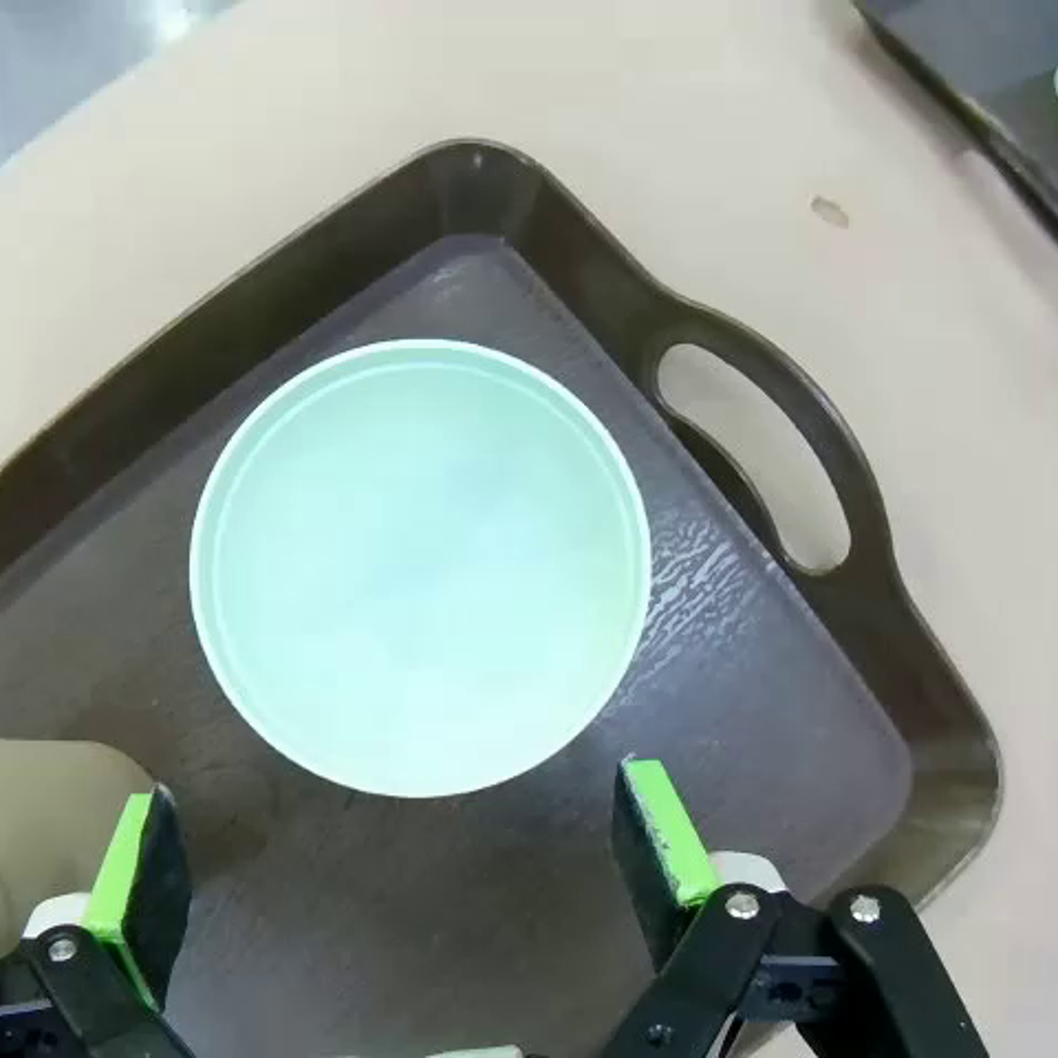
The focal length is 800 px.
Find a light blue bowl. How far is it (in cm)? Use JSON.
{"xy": [422, 541], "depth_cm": 23.4}
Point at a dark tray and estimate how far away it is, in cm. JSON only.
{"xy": [362, 924], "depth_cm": 23.0}
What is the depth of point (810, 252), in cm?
26.0
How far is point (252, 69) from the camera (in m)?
0.287
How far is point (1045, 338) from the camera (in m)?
0.250
